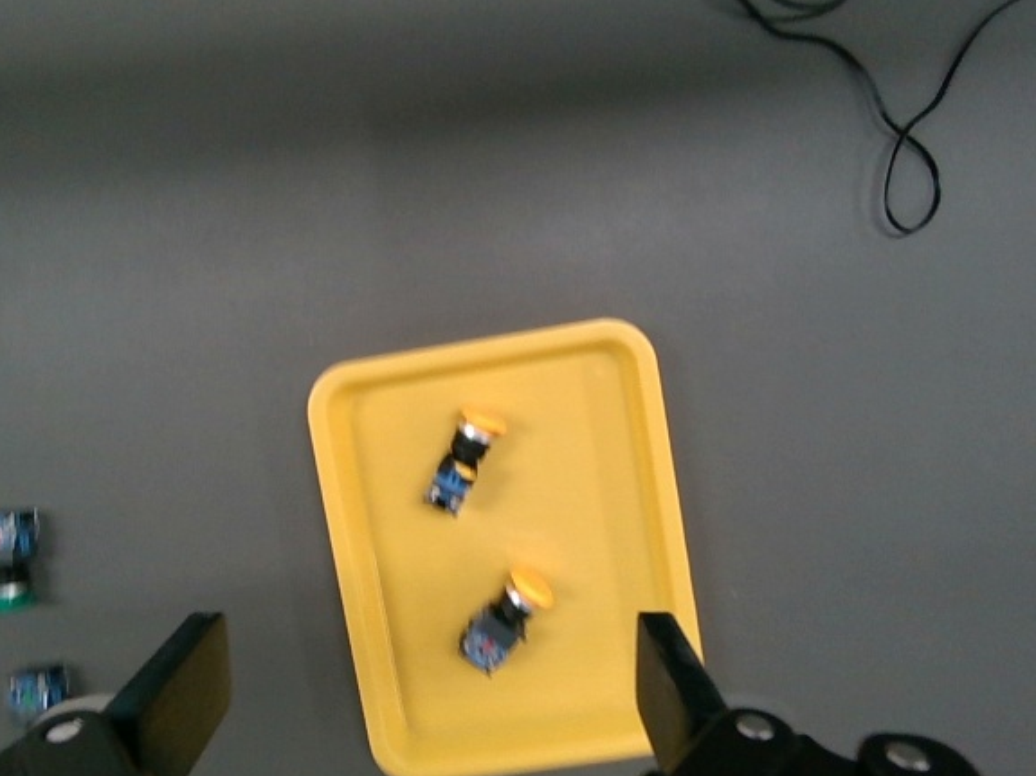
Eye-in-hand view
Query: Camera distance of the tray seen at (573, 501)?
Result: approx. 55 centimetres
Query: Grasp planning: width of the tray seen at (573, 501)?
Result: approx. 27 centimetres
